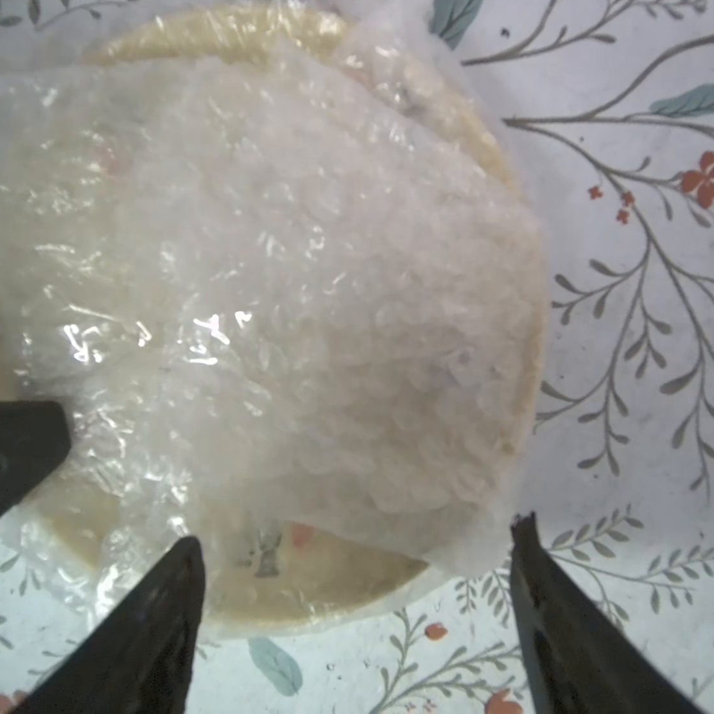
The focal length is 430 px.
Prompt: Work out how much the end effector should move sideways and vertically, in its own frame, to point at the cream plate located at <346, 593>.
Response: Shift 4 millimeters to the left and 31 millimeters down.

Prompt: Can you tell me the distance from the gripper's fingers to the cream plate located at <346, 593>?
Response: That's about 35 millimeters.

